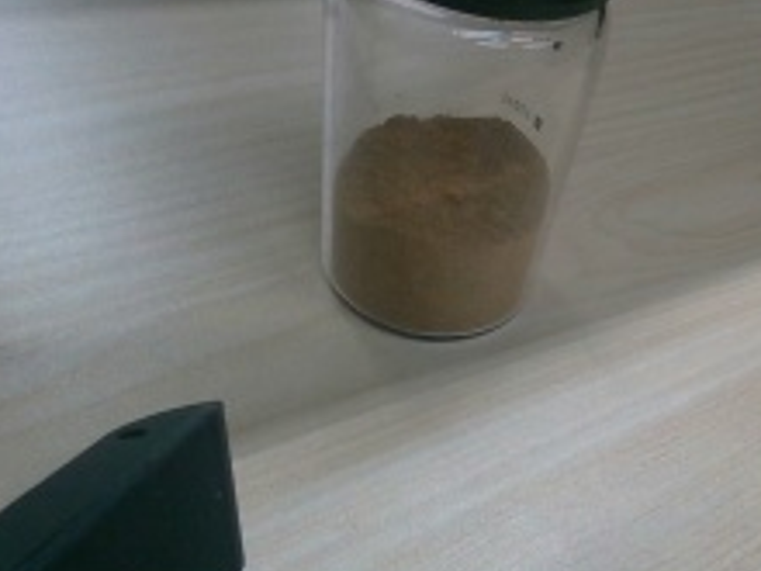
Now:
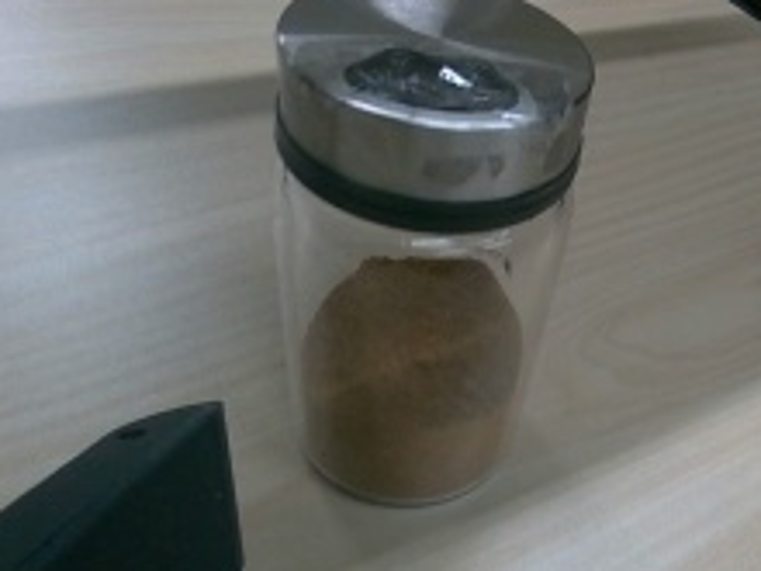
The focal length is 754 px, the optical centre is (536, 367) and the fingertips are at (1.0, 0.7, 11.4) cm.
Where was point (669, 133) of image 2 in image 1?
[680, 44]
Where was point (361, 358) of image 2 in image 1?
[394, 188]
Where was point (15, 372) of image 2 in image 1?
[49, 203]
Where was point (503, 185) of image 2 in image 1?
out of view
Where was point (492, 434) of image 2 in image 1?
[519, 266]
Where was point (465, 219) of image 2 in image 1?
[518, 3]
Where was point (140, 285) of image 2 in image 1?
[168, 137]
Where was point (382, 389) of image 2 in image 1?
[414, 215]
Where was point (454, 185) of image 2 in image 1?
out of view
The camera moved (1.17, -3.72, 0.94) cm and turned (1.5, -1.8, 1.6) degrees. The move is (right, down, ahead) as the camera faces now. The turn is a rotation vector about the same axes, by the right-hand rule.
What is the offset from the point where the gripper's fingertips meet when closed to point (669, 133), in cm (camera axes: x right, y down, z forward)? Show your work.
In image 1: (680, 44)
Lens distortion: small
Without the rotation = (680, 44) rotated by (-1.5, 1.8, -1.6) degrees = (694, 61)
Parallax in y = 61 - 133 = -72 px
Pixels from centre = 61 - 367 = -306 px
Depth = (focal length * move down - pixels from centre * move ahead) / parallax = (754 * (-3.72) - (-306) * 0.94) / (-72) = (-2804.88 - (-287.64)) / (-72) = -2517.24 / (-72) = 35.0 cm
Right of the camera = (x - centre x) * depth / focal length = (669 - 536) * 35.0 / 754 = 6.2 cm
Down from the camera = (y - centre y) * depth / focal length = (133 - 367) * 35.0 / 754 = -10.9 cm
Offset = (right, down, depth) - fingertips = (6.2, -10.9, 35.0) - (1.0, 0.7, 11.4) = (5.2, -11.6, 23.6) cm
Would the fingertips close on that exact spot? no
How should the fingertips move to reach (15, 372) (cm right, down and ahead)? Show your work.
In image 1: (49, 203)
Lens distortion: small
Without the rotation = (49, 203) rotated by (-1.5, 1.8, -1.6) degrees = (80, 240)
Parallax in y = 240 - 372 = -132 px
Pixels from centre = 240 - 367 = -127 px
Depth = (focal length * move down - pixels from centre * move ahead) / parallax = (754 * (-3.72) - (-127) * 0.94) / (-132) = (-2804.88 - (-119.38)) / (-132) = -2685.5 / (-132) = 20.3 cm
Right of the camera ≈ -14.2 cm
Down from the camera ≈ 0.1 cm
Offset = (right, down, depth) - fingertips = (-14.2, 0.1, 20.3) - (1.0, 0.7, 11.4) = (-15.2, -0.6, 8.9) cm
Would the fingertips close on that exact spot? no
